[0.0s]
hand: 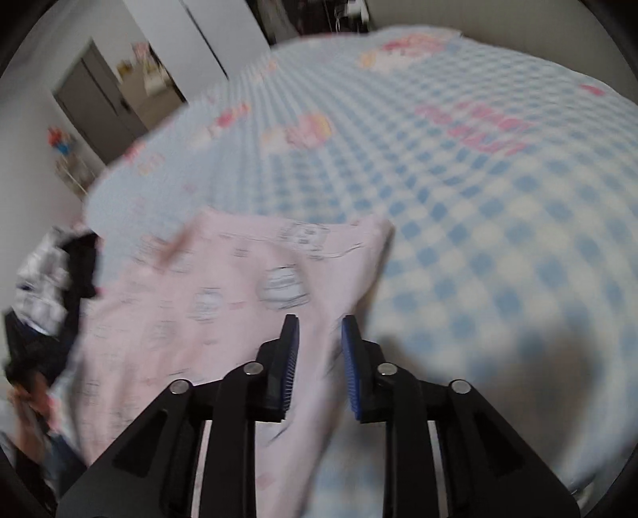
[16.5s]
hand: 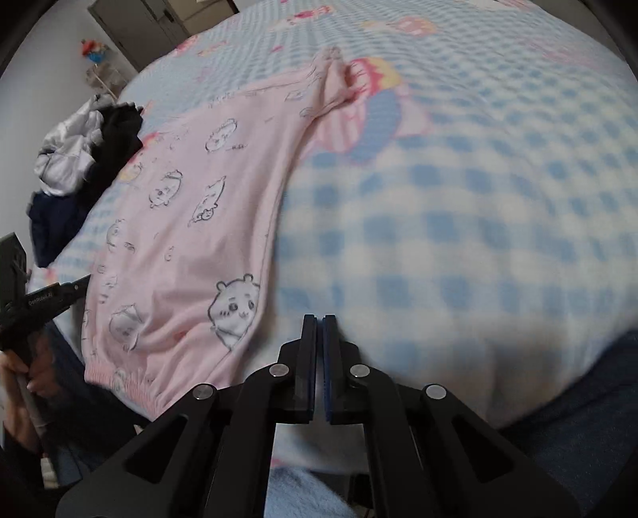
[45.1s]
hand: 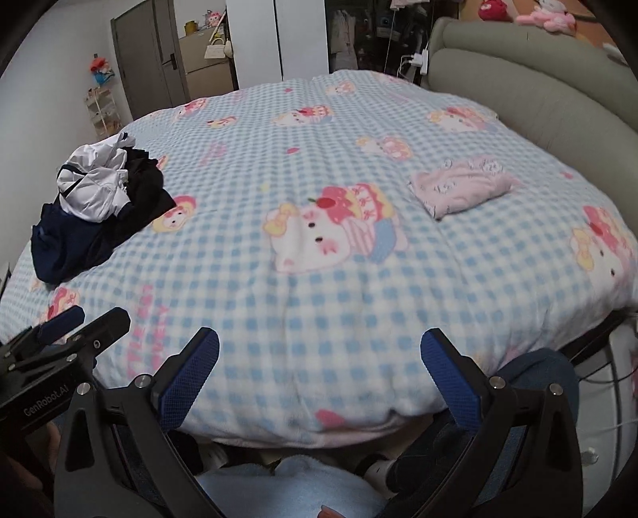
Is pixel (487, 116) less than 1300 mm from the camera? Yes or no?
yes

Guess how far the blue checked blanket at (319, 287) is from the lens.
approx. 272 mm

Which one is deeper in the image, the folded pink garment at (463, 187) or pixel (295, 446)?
the folded pink garment at (463, 187)

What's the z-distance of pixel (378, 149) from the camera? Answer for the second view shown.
approx. 153 mm

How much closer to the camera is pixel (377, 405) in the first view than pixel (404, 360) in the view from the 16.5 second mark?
34 mm

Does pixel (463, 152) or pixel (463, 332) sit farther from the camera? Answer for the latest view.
pixel (463, 152)

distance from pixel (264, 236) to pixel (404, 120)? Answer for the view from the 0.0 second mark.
approx. 191 mm

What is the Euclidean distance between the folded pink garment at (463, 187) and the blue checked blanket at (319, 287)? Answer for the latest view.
approx. 302 mm

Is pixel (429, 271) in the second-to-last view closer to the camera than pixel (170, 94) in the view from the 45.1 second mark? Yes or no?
yes

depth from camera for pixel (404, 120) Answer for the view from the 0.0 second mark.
approx. 218 mm

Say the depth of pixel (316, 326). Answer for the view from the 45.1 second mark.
approx. 241 mm

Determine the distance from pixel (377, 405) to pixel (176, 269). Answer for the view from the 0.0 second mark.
approx. 264 mm

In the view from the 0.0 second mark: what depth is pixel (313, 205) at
approx. 222 mm

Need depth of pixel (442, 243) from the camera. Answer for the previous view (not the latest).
approx. 113 mm

